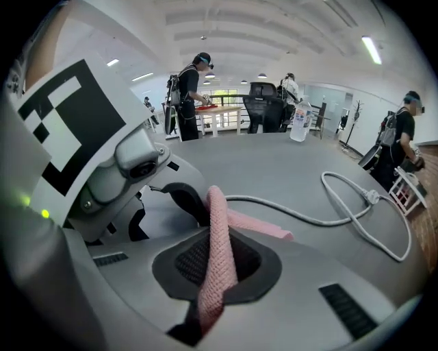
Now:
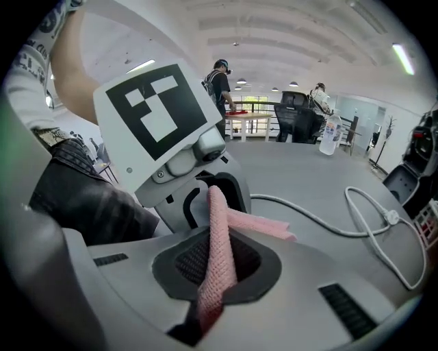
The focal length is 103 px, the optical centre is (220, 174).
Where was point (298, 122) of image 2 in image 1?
[268, 112]
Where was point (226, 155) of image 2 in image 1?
[177, 160]
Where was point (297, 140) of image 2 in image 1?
[268, 130]
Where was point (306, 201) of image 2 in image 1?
[282, 195]
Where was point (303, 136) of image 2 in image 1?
[274, 125]
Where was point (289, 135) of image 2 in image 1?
[260, 125]
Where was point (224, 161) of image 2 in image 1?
[174, 168]
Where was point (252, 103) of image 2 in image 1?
[222, 97]
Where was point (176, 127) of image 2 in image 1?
[80, 144]
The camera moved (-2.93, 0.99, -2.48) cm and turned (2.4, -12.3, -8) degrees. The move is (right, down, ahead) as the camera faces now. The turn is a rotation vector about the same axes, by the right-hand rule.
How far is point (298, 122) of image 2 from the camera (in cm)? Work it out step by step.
Match in image 1: (268, 112)
Lens distortion: too large to triangulate
Depth ≈ 95.6 cm
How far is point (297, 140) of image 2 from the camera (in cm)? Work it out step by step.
Match in image 1: (268, 130)
Lens distortion: too large to triangulate
Depth ≈ 111.8 cm
